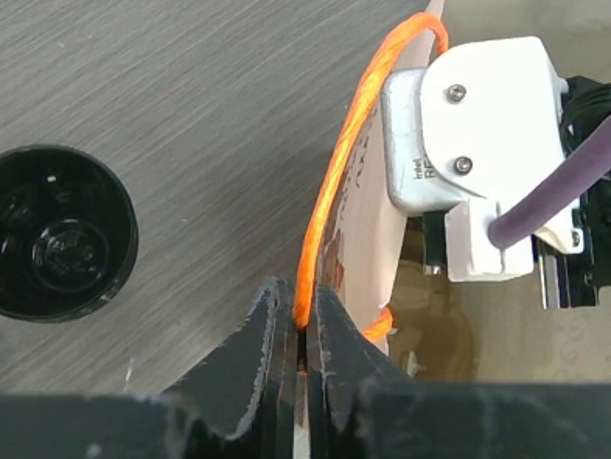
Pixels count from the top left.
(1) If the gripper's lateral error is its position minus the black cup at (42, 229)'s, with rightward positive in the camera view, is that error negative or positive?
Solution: positive
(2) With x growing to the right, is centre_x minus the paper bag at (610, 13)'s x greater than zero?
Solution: no
